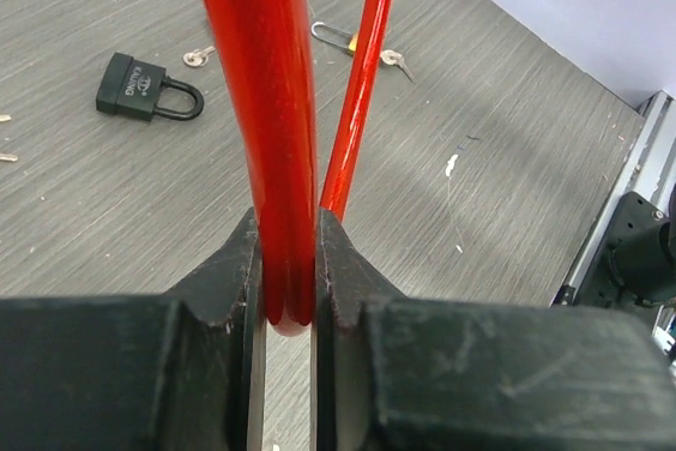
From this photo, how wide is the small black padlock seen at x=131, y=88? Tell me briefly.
The small black padlock seen at x=131, y=88 is roughly 0.052 m across.

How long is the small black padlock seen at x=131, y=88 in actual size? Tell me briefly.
The real-world length of the small black padlock seen at x=131, y=88 comes to approximately 0.088 m.

